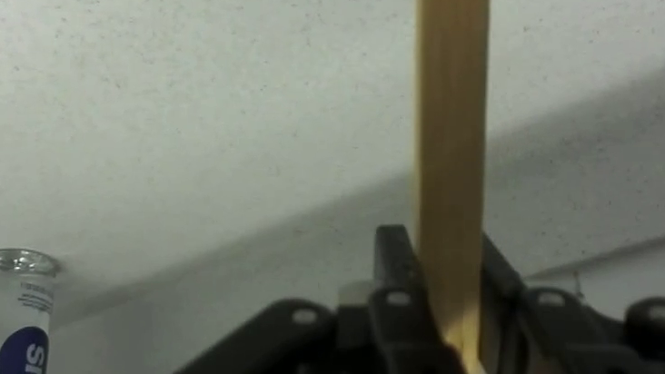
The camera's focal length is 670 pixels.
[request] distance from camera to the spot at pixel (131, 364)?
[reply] 68.4 cm
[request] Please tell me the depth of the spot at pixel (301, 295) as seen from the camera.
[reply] 60.1 cm
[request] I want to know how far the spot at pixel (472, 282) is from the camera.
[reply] 14.3 cm
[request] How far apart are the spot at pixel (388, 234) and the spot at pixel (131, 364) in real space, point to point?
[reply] 59.4 cm
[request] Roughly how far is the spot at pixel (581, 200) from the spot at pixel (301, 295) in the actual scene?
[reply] 25.1 cm
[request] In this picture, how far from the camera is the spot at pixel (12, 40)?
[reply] 37.8 cm
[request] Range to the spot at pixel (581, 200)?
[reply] 50.0 cm
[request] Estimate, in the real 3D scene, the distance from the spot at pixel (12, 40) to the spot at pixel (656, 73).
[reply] 41.6 cm
